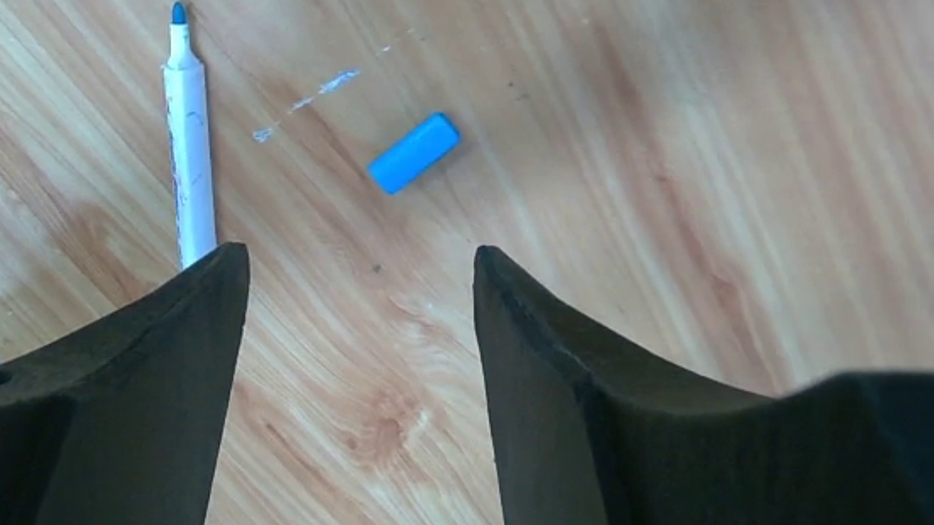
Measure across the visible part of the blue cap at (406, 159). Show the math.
Physical size ≈ 3.3 cm
Edge pixels: (377, 183), (451, 124)
Apparent size = sqrt((451 - 377)^2 + (183 - 124)^2) = 95 px
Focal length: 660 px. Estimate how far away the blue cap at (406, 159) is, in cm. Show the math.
Depth = focal length * physical size / apparent size = 660 * 3.3 / 95 = 22.9 cm
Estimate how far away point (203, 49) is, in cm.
21.3
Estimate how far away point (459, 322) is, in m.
0.254
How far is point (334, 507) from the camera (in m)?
0.291
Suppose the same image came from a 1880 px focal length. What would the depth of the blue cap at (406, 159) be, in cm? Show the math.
Depth = focal length * physical size / apparent size = 1880 * 3.3 / 95 = 65.3 cm
